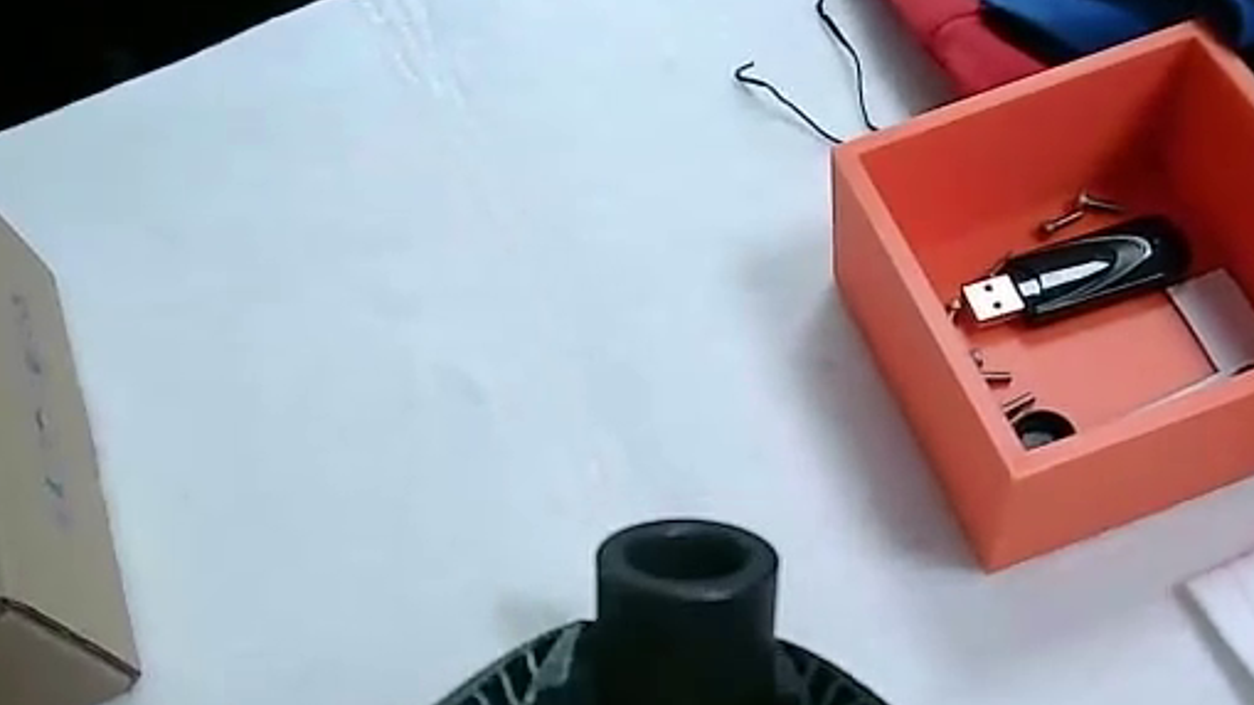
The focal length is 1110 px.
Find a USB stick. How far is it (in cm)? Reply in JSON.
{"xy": [1077, 277], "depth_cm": 29.1}
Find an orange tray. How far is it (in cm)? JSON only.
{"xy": [1188, 427], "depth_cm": 23.5}
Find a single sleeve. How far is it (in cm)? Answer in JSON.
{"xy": [688, 612], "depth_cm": 12.1}
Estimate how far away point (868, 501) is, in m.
0.284
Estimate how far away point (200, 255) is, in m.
0.350
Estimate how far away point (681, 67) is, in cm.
36.1
